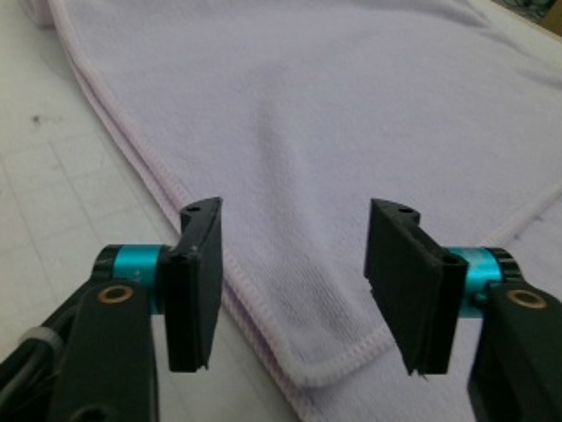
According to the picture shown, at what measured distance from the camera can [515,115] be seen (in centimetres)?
27.7

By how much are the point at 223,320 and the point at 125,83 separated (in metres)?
0.14

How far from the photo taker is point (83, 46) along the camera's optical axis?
20.7 cm

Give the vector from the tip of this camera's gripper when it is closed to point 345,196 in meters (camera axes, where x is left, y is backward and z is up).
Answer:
(-0.027, -0.065, 0.014)

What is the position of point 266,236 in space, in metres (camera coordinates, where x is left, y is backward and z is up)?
(0.006, -0.153, -0.010)

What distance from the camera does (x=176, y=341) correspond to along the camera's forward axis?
74 mm

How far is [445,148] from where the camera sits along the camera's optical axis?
0.23 m

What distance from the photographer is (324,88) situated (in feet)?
0.78

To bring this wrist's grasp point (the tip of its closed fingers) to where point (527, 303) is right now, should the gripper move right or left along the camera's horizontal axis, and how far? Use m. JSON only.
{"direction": "right", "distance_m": 0.040}

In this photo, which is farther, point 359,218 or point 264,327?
point 359,218

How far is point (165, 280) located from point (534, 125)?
291 mm

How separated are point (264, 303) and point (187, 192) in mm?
57

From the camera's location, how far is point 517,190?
216 mm

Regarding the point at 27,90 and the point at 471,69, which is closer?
the point at 27,90

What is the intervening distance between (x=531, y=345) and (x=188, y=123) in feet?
0.54

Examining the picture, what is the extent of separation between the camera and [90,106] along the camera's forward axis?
0.18m

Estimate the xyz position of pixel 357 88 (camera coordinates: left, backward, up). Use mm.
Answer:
(-49, -248, 78)

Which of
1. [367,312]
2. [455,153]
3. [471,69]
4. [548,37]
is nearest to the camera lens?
[367,312]

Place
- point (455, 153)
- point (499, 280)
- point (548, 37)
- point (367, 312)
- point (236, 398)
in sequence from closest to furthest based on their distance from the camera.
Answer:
point (499, 280)
point (236, 398)
point (367, 312)
point (455, 153)
point (548, 37)

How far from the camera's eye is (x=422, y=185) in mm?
198

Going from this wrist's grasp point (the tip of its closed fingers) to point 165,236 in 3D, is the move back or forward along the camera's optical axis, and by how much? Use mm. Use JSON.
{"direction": "forward", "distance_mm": 27}

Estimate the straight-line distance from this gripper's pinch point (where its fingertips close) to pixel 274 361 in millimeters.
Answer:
41

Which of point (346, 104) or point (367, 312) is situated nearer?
point (367, 312)

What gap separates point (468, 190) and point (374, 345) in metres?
0.11

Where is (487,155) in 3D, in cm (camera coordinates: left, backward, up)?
(-12.2, -23.2, 3.3)

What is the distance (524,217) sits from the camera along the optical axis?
20.1cm

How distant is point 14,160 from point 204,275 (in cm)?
11.8
